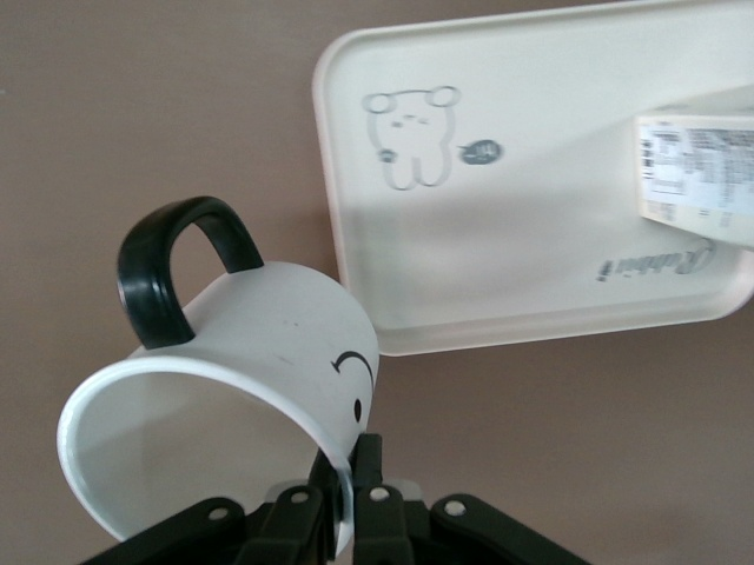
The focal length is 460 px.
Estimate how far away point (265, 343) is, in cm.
13.5
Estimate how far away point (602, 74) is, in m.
0.29
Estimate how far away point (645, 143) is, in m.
0.30
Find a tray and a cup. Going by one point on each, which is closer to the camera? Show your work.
Tray: at (477, 140), depth ≈ 30.1 cm
Cup: at (247, 381), depth ≈ 12.1 cm
Depths: 12.1 < 30.1
Answer: cup
